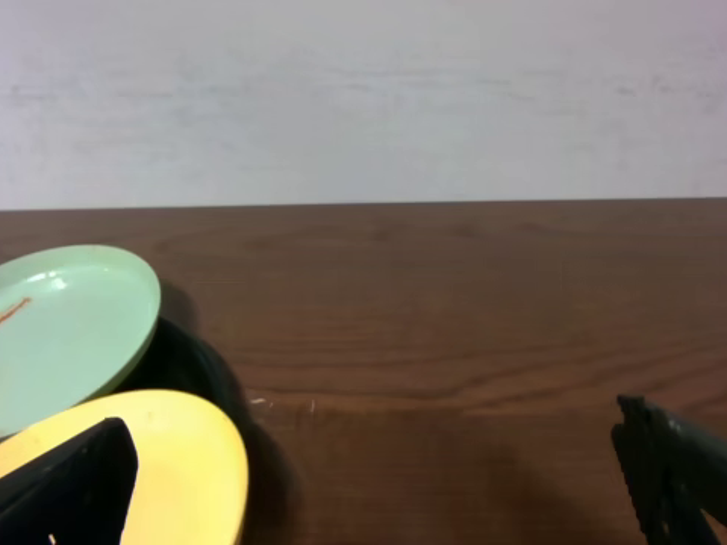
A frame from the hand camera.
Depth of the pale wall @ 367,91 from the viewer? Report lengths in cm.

around 54.1 centimetres

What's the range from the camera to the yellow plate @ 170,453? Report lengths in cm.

around 26.5 centimetres

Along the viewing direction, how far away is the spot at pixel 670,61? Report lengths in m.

around 0.515 metres

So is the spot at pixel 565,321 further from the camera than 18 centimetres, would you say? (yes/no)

yes

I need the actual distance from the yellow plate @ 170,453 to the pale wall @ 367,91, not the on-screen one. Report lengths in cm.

around 42.0 centimetres

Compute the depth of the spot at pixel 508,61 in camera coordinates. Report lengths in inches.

around 20.5 inches

